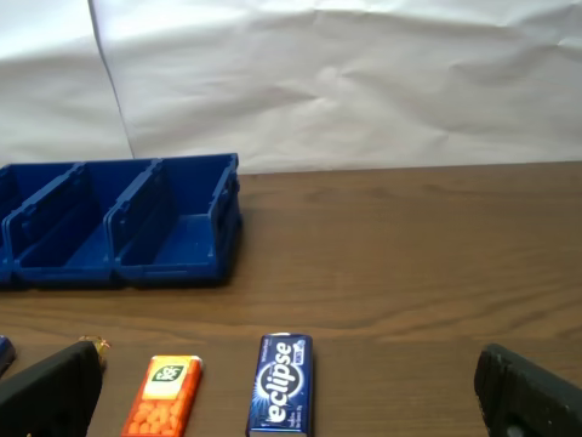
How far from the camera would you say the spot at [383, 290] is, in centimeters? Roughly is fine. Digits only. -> 37
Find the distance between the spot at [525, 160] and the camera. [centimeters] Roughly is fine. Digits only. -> 60
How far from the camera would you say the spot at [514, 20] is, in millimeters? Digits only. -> 494
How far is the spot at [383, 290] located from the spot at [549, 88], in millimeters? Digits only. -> 399
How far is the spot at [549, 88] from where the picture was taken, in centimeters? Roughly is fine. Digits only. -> 54
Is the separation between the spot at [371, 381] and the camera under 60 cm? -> yes
